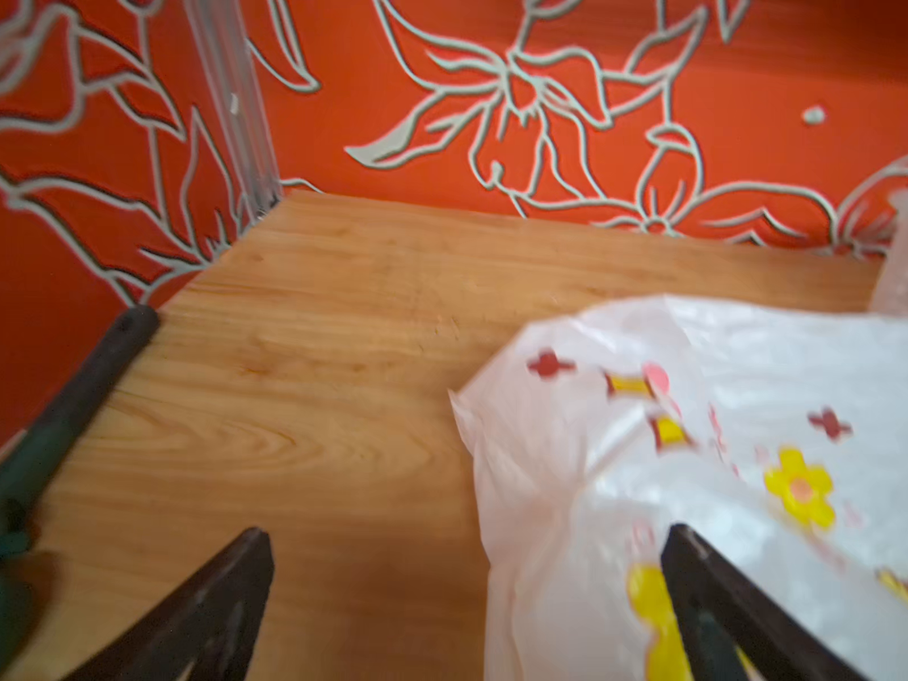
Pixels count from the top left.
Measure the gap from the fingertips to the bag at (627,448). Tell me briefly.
2.4 in.
